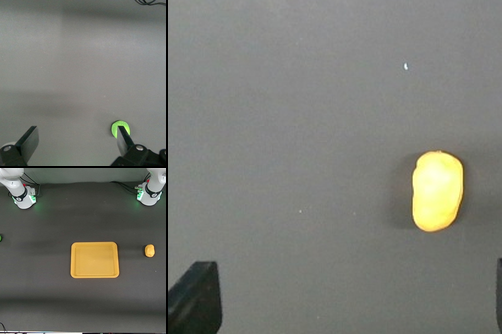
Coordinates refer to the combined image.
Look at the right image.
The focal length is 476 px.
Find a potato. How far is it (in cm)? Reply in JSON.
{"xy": [435, 191], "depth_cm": 52.8}
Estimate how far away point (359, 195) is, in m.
0.583
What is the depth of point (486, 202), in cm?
58.3
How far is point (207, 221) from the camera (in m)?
0.589
